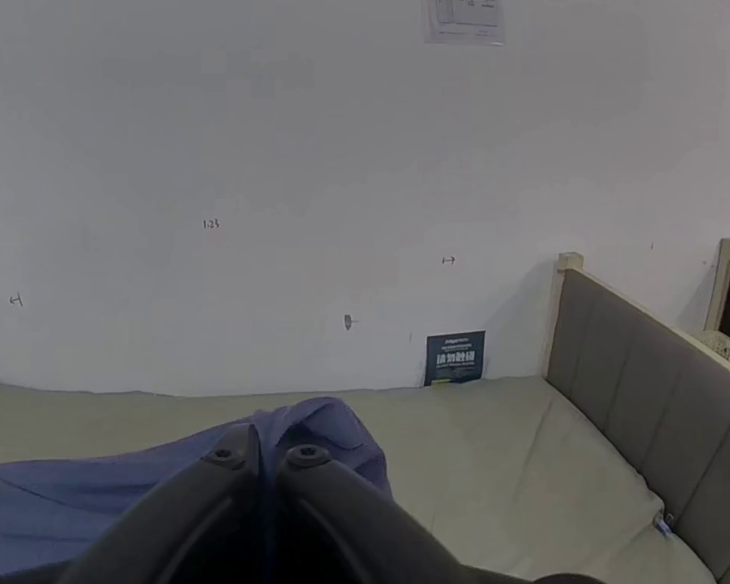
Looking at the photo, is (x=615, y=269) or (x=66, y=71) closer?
(x=66, y=71)

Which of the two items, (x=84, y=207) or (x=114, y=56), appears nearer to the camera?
(x=114, y=56)

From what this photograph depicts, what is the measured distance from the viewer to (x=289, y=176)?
1.017 meters

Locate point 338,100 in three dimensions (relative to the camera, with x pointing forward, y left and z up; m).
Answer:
(0.975, 0.052, 0.456)

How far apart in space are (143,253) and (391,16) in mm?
875

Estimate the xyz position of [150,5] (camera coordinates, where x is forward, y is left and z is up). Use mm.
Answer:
(816, 497, 701)

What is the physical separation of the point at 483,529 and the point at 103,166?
1.169m

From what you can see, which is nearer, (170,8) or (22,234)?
(170,8)

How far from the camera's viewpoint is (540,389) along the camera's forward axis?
44.42 inches

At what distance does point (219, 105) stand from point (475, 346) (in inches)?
37.37

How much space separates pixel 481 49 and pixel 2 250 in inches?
56.65

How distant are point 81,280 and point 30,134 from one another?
0.433 metres

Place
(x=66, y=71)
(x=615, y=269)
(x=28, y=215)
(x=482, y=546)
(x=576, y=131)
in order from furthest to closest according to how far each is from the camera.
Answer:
(x=615, y=269) → (x=576, y=131) → (x=28, y=215) → (x=66, y=71) → (x=482, y=546)

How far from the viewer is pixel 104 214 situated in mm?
969

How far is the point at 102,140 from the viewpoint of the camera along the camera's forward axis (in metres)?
0.906

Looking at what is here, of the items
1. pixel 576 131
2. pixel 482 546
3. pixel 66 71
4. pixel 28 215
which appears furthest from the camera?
pixel 576 131

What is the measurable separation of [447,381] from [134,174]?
1030mm

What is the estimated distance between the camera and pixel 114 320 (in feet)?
3.492

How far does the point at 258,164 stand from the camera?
3.265 ft

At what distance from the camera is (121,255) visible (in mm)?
1011

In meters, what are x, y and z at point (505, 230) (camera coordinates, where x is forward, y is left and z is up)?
(1.151, -0.384, 0.157)

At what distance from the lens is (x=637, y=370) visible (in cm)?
81.1

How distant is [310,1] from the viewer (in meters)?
0.882
